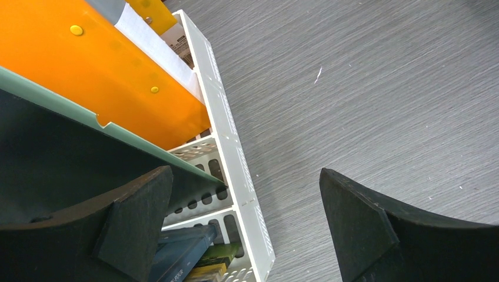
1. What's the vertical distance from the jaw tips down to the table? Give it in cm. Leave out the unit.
20.0
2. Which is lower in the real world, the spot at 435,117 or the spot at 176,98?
spot at 435,117
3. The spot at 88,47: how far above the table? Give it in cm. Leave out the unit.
19.1
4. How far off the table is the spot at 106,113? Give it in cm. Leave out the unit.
13.4
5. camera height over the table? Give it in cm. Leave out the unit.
34.6
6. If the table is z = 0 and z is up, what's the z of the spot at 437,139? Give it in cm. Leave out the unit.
0.0
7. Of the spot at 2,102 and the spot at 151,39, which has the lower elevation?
spot at 151,39
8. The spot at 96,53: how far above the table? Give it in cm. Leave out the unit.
18.4
